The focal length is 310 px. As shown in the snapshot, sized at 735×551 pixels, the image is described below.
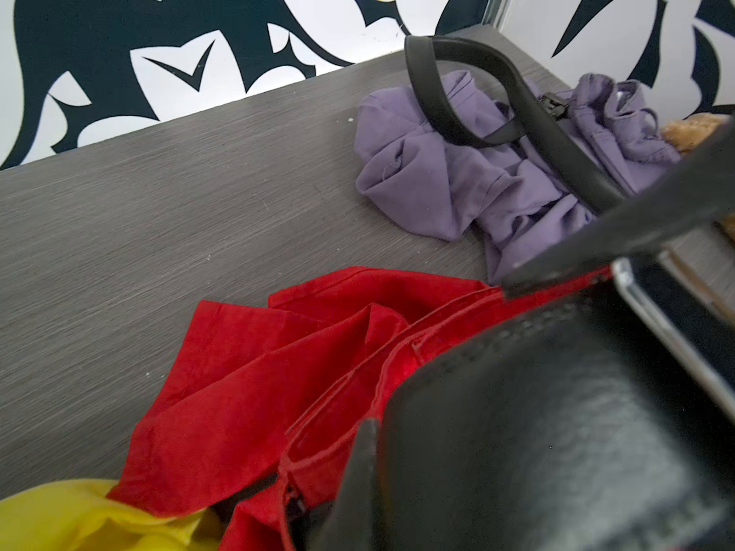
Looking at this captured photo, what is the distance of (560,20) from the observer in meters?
0.532

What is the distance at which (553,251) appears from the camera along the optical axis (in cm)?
6.9

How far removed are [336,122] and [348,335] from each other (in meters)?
0.316

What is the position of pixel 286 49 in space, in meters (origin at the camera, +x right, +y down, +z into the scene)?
(-0.122, -0.321, 0.463)

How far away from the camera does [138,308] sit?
0.994 feet

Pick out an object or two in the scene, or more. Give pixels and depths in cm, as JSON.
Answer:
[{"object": "purple garment", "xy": [431, 182], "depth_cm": 32.5}]

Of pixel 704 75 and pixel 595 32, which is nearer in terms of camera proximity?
pixel 704 75

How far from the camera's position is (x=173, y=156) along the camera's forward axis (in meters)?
0.393

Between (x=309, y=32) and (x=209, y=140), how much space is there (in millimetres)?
223

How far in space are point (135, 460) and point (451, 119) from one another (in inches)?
15.83

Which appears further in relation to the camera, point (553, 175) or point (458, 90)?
point (458, 90)

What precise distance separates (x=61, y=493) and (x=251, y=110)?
0.424 meters

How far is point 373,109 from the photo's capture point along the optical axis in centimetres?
34.5

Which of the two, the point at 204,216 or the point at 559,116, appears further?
the point at 559,116

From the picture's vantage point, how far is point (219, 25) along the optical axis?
1.305 feet

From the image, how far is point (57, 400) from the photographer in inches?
10.41

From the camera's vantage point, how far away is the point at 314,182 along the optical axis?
389mm

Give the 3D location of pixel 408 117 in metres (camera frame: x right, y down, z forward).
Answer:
(0.050, -0.178, 0.363)
